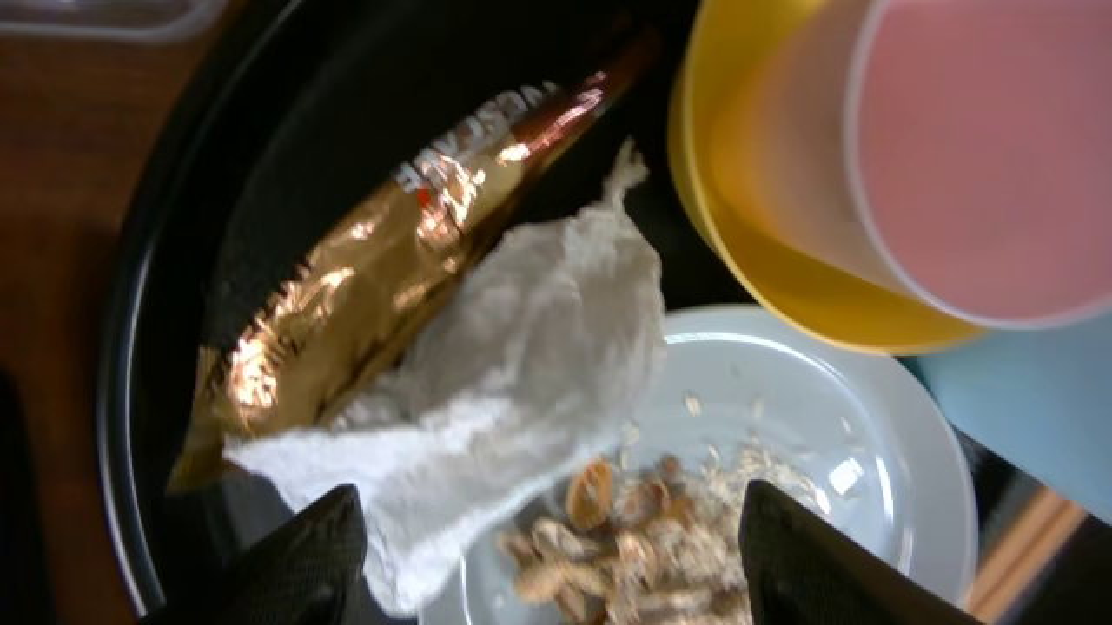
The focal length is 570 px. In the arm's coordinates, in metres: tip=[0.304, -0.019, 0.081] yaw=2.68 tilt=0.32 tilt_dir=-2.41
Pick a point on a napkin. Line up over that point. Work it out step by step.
Napkin: at (504, 401)
Spot straight below the gripper: (532, 429)
Error right in the image ≈ -0.007 m
Error up in the image ≈ 0.007 m
Image right, in the arm's axes = (cos(yaw), sin(yaw)) = (cos(2.68), sin(2.68)) = (-0.895, 0.445)
Image up, in the arm's axes = (-sin(yaw), cos(yaw)) = (-0.445, -0.895)
Move = error right · image right + error up · image up = -0.007 · (-0.895, 0.445) + 0.007 · (-0.445, -0.895) = (0.003, -0.009) m
New position = tip + move = (0.304, -0.019) + (0.003, -0.009) = (0.307, -0.028) m
Length of the move = √(0.003² + (-0.009)²) = 0.009 m
Lined up before moving (within 0.02 m)? 0.009 < 0.02, so yes
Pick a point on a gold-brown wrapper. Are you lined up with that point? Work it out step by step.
Gold-brown wrapper: at (334, 328)
Spot straight below the gripper: (532, 429)
Error right in the image ≈ -0.051 m
Error up in the image ≈ 0.020 m
Image right, in the arm's axes = (cos(yaw), sin(yaw)) = (cos(2.68), sin(2.68)) = (-0.895, 0.445)
Image up, in the arm's axes = (-sin(yaw), cos(yaw)) = (-0.445, -0.895)
Move = error right · image right + error up · image up = -0.051 · (-0.895, 0.445) + 0.020 · (-0.445, -0.895) = (0.037, -0.041) m
New position = tip + move = (0.304, -0.019) + (0.037, -0.041) = (0.341, -0.060) m
Length of the move = √(0.037² + (-0.041)²) = 0.055 m
Lined up (within 0.02 m)? 0.055 ≥ 0.02, so no
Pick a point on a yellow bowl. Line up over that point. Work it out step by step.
Yellow bowl: at (852, 313)
Spot straight below the gripper: (532, 429)
Error right in the image ≈ 0.081 m
Error up in the image ≈ 0.027 m
Image right, in the arm's axes = (cos(yaw), sin(yaw)) = (cos(2.68), sin(2.68)) = (-0.895, 0.445)
Image up, in the arm's axes = (-sin(yaw), cos(yaw)) = (-0.445, -0.895)
Move = error right · image right + error up · image up = 0.081 · (-0.895, 0.445) + 0.027 · (-0.445, -0.895) = (-0.085, 0.012) m
New position = tip + move = (0.304, -0.019) + (-0.085, 0.012) = (0.219, -0.007) m
Length of the move = √((-0.085)² + 0.012²) = 0.086 m
Lined up before moving (within 0.02 m)? 0.086 ≥ 0.02, so no
